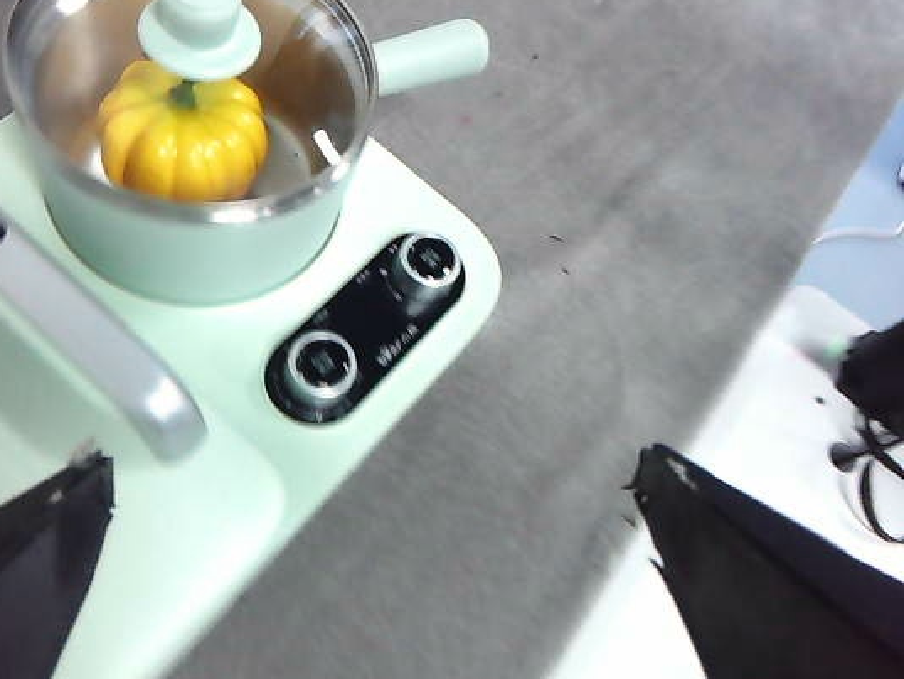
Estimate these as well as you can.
How far away does the knob at pixel 322,364 sit from the point where this was shot? No need to be exact. Looks like 36 cm.
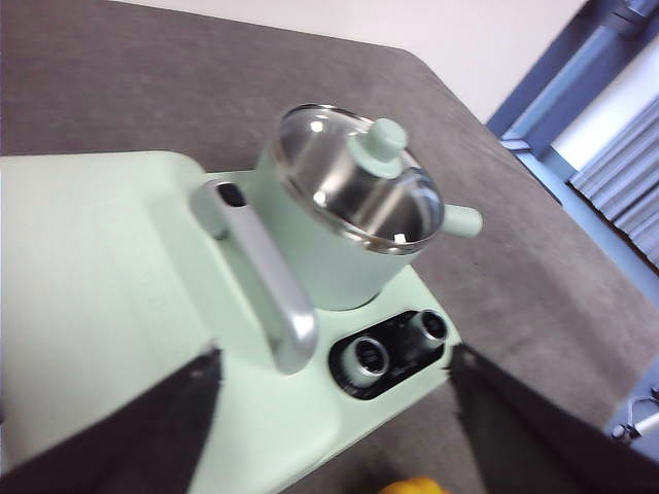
How far away does the knob at pixel 365,359 sit from the point where this was shot? No need to be exact. Looks like 35 cm.
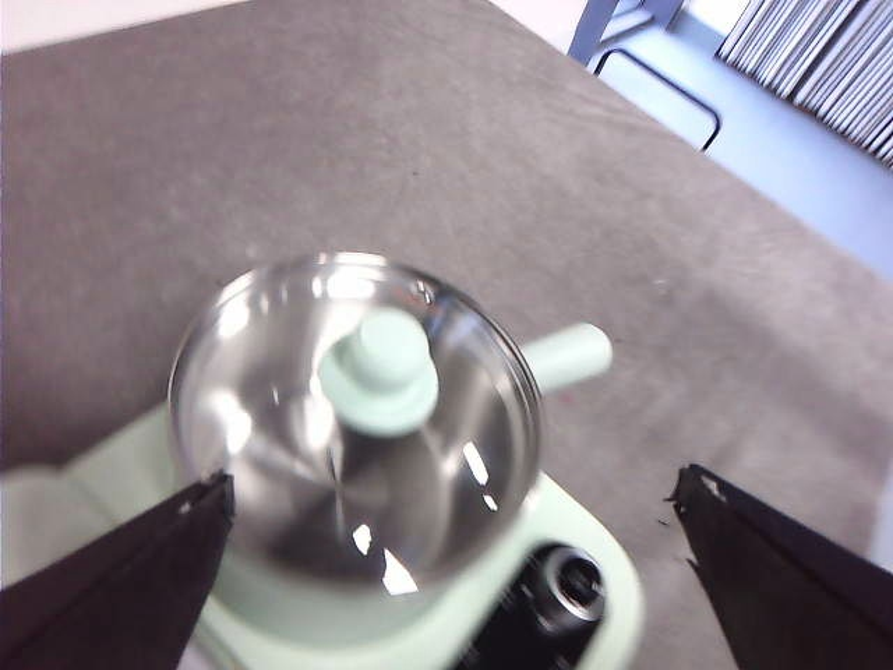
How far away does the lid at pixel 349,499 sit from the point where this was shot? No need to be exact. Looks like 25 cm.
